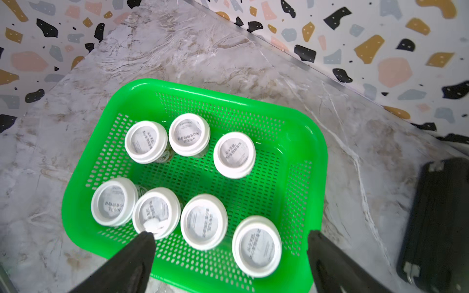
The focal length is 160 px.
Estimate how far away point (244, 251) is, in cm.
23.1
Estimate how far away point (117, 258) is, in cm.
7.1
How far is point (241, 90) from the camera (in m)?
0.390
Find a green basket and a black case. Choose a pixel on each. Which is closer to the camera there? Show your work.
Green basket: pixel (281, 192), depth ≈ 31.7 cm
Black case: pixel (425, 242), depth ≈ 25.3 cm
Compare the depths: 25.3 < 31.7
Closer: black case
